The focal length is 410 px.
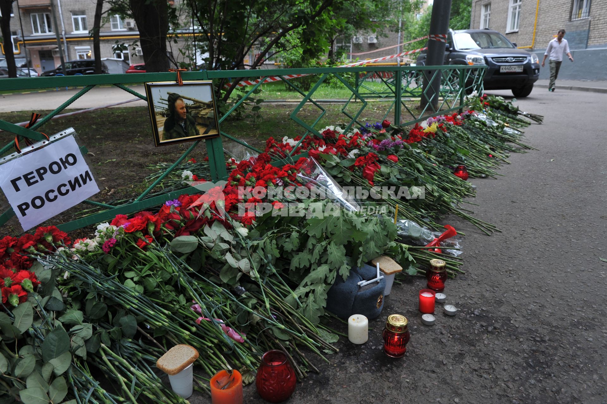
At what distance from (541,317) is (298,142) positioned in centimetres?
248

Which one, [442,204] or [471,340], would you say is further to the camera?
[442,204]

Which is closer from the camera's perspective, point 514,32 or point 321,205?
point 321,205

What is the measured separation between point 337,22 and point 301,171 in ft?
16.4

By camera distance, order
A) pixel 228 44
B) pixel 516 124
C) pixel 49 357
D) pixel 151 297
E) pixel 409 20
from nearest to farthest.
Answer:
pixel 49 357, pixel 151 297, pixel 228 44, pixel 516 124, pixel 409 20

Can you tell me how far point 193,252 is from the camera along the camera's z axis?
2.24 meters

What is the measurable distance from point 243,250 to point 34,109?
36.9 feet

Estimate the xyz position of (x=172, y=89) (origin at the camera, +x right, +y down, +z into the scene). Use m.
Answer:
(-0.87, -0.75, 2.73)

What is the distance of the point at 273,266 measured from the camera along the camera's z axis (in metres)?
2.36

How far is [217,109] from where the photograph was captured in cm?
308

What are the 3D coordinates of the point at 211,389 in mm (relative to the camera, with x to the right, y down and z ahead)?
(-370, 756, 1658)

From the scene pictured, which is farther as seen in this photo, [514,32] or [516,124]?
[514,32]

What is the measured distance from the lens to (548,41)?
20891mm

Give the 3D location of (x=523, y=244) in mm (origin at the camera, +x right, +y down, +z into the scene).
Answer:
(1656, 322, 3105)

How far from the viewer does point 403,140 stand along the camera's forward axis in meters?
4.53

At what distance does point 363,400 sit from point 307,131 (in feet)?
9.78

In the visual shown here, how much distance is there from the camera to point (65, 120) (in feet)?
26.4

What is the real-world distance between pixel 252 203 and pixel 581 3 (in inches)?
899

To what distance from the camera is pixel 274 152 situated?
3.58 m

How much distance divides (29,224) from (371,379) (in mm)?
1836

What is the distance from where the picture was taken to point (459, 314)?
7.61 ft

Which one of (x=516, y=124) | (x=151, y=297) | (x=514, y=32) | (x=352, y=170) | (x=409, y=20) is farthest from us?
(x=409, y=20)

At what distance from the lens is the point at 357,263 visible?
91.9 inches
